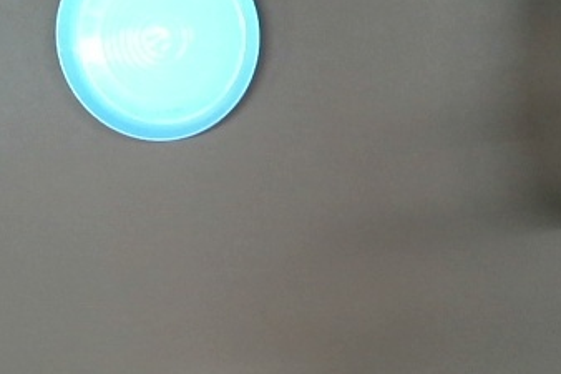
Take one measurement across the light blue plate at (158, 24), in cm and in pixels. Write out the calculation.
Physical size ≈ 18.3 cm
Opposite edges: (57, 35), (258, 35)
Size in the image = 258 − 57 = 201 px
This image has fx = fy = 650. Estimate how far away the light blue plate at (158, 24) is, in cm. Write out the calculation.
Distance from the camera = focal length × physical size / size in the image = 650 × 18.3 / 201 = 59.2 cm
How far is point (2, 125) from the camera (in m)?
0.62
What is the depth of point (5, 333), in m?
0.66
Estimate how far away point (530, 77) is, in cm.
59.7
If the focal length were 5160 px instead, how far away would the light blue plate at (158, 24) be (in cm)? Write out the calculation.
Distance from the camera = focal length × physical size / size in the image = 5160 × 18.3 / 201 = 469.8 cm
